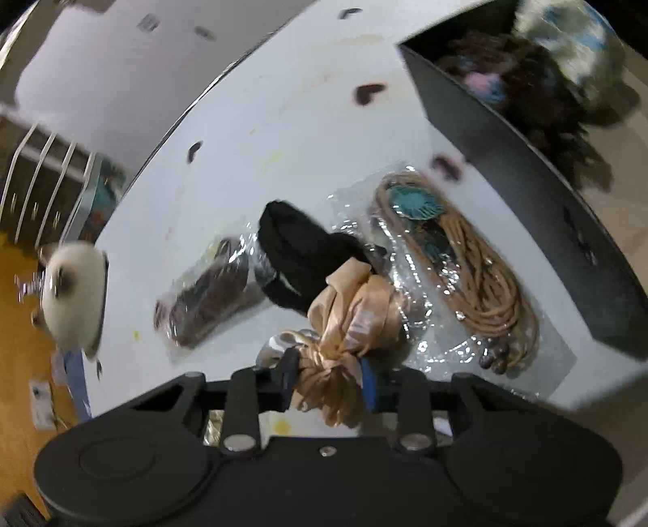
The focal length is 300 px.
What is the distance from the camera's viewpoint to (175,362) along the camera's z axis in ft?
0.829

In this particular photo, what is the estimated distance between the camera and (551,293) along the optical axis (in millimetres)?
127

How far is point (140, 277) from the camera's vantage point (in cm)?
31.9

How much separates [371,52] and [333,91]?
5.9cm

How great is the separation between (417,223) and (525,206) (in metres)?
0.060

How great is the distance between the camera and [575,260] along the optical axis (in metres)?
0.097

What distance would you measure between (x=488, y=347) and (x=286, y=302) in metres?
0.120

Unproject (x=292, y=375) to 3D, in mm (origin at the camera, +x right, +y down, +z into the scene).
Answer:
(-14, 35, 108)

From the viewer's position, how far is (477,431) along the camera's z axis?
0.182ft

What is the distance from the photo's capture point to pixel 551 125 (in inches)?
3.80

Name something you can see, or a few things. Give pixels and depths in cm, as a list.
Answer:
- worktop (243, 170): 25.9 cm
- black box (526, 194): 11.3 cm
- peach satin scrunchie (348, 312): 13.1 cm

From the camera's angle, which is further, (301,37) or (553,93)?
(301,37)

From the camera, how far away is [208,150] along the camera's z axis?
30.2 centimetres

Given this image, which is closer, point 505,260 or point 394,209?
point 505,260

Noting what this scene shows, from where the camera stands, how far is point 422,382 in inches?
3.33

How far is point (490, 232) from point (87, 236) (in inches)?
40.00

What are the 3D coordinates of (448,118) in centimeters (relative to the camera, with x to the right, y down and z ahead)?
(6.8, -9.4, 14.6)

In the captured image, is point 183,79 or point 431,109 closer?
point 431,109
